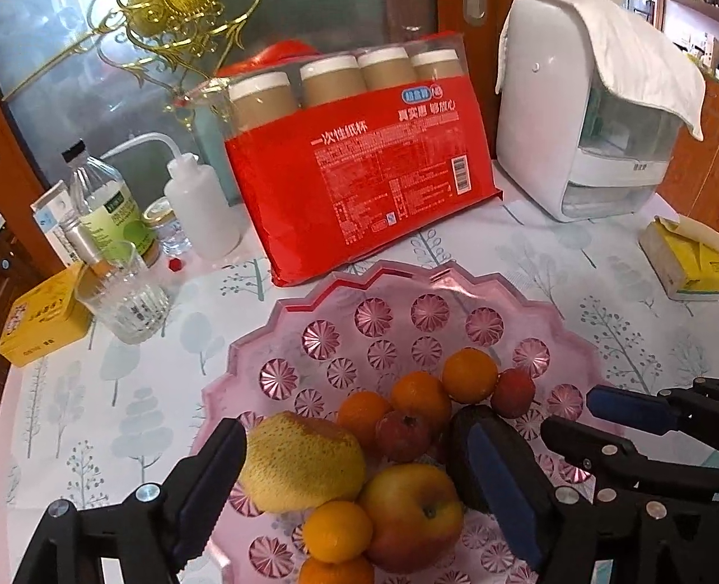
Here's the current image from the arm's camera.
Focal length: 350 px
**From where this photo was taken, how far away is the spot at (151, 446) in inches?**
9.6 inches

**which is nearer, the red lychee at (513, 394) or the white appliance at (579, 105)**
the red lychee

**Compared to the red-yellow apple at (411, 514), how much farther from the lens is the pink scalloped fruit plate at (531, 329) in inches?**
3.0 inches

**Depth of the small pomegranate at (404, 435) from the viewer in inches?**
7.3 inches

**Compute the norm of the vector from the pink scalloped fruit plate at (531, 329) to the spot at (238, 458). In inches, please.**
8.4 inches

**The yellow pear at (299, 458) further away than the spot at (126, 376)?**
no

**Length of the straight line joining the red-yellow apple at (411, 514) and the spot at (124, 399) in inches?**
11.6 inches

